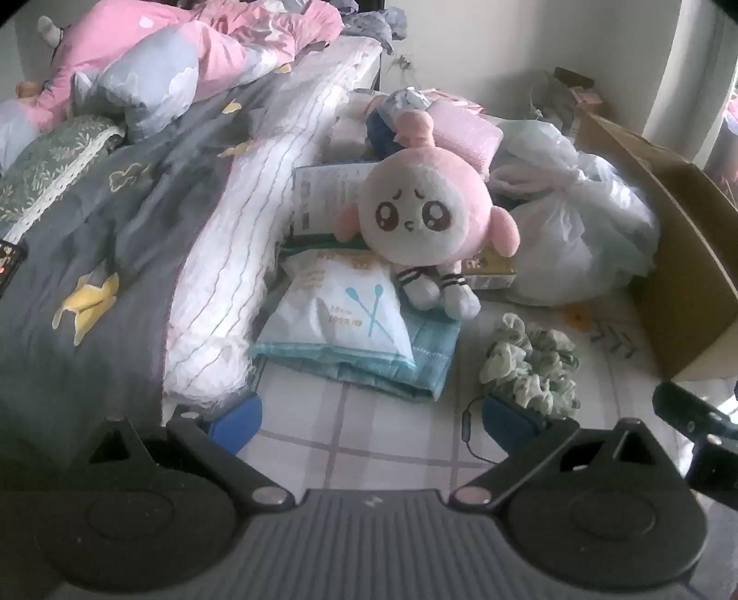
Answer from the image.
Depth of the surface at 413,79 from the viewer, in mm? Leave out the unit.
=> 1646
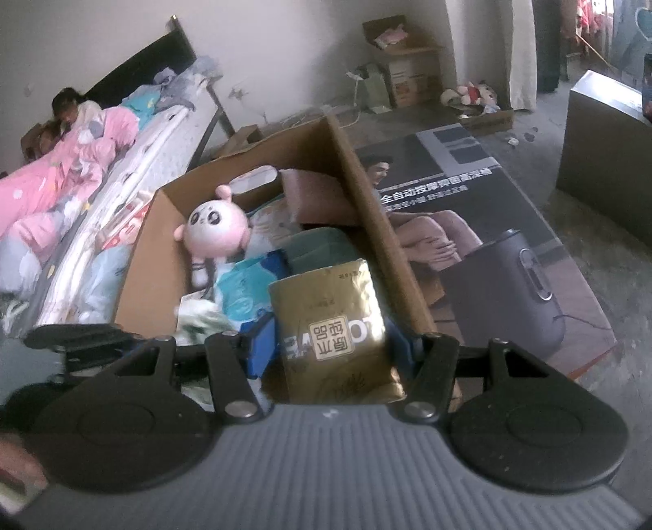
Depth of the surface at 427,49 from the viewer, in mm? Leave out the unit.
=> 1220
